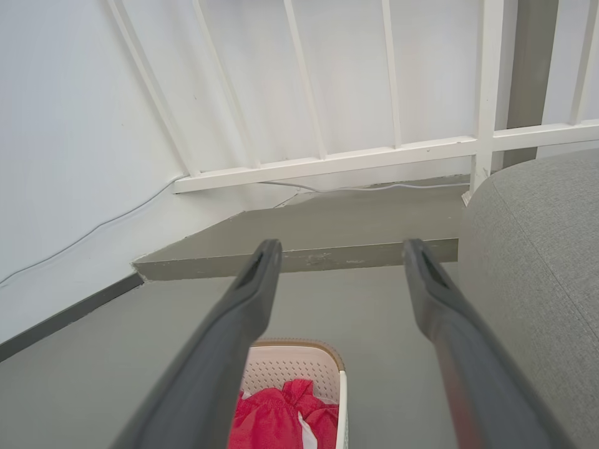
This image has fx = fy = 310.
**Question:** Would you say the basket at [300, 365] is behind the spot at [45, 189], depth-wise, from the camera's view? (yes/no)
**Answer:** no

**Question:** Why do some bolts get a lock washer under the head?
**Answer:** It's meant to help keep the bolt from working loose under vibration.

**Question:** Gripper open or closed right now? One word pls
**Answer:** Open

**Question:** In the actual world, the spot at [45, 189] is how far from the basket at [300, 365] (m)? Reply in plain English.
**Answer:** Taking depth into account, the spot at [45, 189] and the basket at [300, 365] are 0.740 metres apart.

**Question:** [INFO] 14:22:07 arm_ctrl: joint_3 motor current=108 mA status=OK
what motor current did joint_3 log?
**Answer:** 108 mA

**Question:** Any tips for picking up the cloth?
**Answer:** Pinch a loose fold near the top and lift slowly so it doesn't snag on the rim.

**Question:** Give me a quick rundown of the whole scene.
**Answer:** The view looks past two grey gripper fingers at a plain grey floor with a light-coloured basket holding red fabric. Behind it is a raised grey ledge with a white railing and white wall, and a thin cable runs along there. A large grey upholstered piece sits on the right.

**Question:** Tell me the distance from the viewpoint to the spot at [155, 66]. Use m. Reply in plain English.
**Answer:** As far as I can tell, the spot at [155, 66] is 0.792 metres from the camera.

